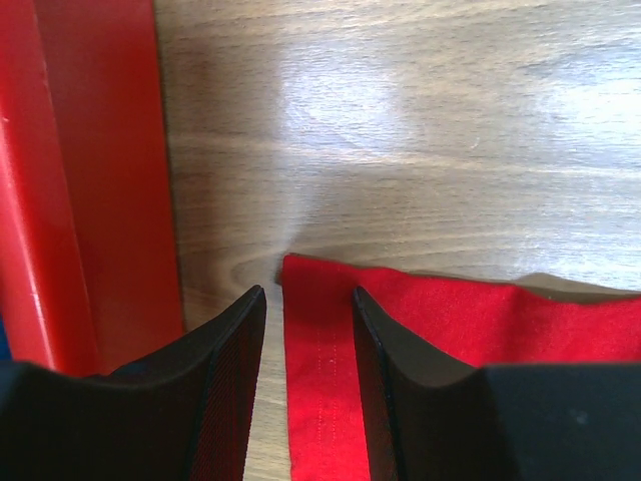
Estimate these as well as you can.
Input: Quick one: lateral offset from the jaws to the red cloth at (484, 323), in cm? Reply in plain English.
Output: The horizontal offset in the image from the tool tip to the red cloth at (484, 323) is 6.6 centimeters to the right.
